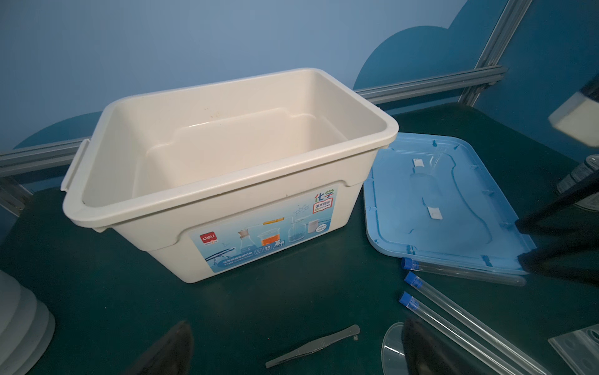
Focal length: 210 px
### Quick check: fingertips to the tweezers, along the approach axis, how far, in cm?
9.3

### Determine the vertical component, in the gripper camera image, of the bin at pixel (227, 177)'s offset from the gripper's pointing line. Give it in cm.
2.8 up

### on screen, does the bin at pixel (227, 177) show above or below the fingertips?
above

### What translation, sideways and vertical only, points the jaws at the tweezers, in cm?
2.6 to the right, then 15.9 down

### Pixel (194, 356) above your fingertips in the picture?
no

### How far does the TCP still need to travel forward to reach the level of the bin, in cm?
11.6

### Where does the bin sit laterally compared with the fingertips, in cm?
5.8 to the left

